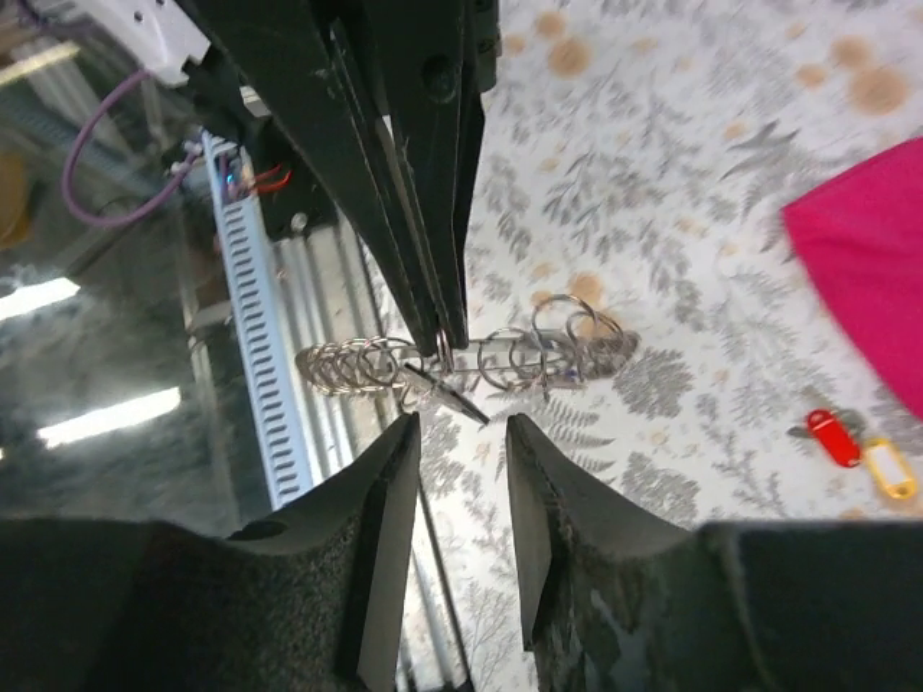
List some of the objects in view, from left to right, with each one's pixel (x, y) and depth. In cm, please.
- red plastic clip: [824, 426]; 43.4 cm
- red cloth: [858, 235]; 44.0 cm
- yellow plastic clip: [887, 464]; 42.2 cm

